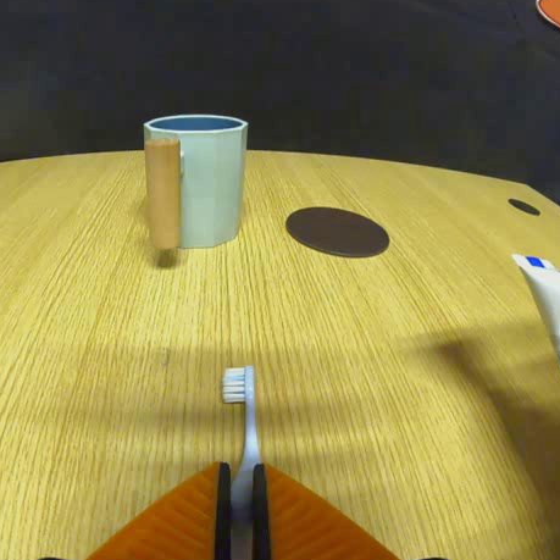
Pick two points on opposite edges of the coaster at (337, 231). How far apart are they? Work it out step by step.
True span ≈ 9.9 cm
Edge pixels: (285, 223), (390, 242)
Apparent span = √((390 - 285)² + (242 - 223)²) = 107 px
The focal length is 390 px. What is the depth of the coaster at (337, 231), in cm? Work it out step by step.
Depth = focal length × true span / apparent span = 390 × 9.9 / 107 = 36.1 cm
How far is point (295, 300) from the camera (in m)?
0.266
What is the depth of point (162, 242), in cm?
27.5
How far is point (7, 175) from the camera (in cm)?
47.8
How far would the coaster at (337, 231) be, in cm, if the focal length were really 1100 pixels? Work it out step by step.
Depth = focal length × true span / apparent span = 1100 × 9.9 / 107 = 101.8 cm
